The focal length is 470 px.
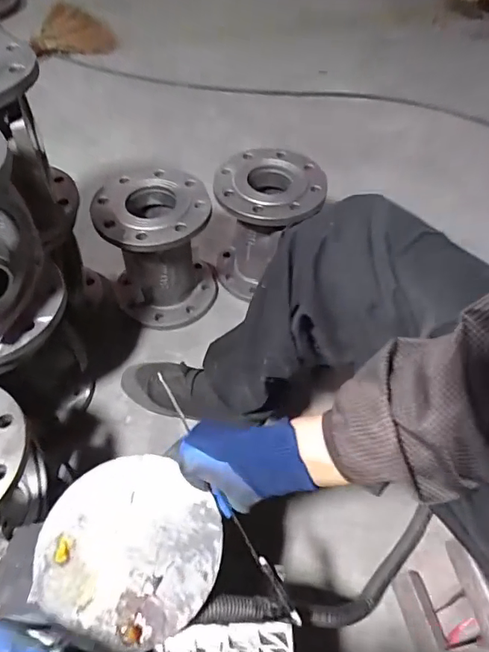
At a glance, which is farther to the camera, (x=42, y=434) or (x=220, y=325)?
(x=220, y=325)

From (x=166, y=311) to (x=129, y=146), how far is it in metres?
0.702

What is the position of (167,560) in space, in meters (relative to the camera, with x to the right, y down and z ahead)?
(-0.070, 0.213, 0.429)

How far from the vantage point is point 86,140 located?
1342 millimetres

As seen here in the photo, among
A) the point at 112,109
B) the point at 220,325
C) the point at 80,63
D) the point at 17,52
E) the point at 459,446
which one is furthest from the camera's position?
the point at 80,63

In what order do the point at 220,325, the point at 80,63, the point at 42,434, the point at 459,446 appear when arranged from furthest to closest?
the point at 80,63 → the point at 220,325 → the point at 42,434 → the point at 459,446

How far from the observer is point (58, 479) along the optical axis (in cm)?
70.5

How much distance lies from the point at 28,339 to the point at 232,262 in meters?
0.501

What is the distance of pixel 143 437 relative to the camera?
77.0cm

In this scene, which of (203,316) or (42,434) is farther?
(203,316)

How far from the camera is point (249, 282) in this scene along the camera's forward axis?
94.1 centimetres

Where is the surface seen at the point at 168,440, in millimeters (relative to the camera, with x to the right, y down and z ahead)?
(-122, 185, 763)

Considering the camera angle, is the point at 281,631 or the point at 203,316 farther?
the point at 203,316

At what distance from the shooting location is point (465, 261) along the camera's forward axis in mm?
396

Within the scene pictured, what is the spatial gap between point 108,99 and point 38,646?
1.350 meters

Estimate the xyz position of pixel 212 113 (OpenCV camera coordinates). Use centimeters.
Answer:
(-9.2, -61.8, 136.9)

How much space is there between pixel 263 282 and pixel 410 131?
3.763ft

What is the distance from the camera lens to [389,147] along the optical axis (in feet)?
4.785

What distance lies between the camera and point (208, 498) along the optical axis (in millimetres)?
463

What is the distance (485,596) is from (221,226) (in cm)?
87.1

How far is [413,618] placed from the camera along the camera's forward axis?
604 mm

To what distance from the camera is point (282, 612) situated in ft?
1.484

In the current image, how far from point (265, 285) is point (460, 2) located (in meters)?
1.577
